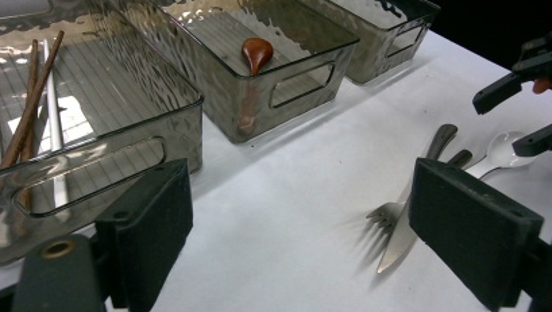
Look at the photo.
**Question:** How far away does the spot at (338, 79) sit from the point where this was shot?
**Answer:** 32 centimetres

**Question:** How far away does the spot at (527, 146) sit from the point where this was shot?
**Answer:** 23 centimetres

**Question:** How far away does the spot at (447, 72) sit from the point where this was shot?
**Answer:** 45 centimetres

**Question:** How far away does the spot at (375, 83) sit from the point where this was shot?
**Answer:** 39 centimetres

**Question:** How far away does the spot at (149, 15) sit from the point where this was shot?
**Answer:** 30 centimetres

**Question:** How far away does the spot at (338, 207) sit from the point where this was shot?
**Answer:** 25 centimetres

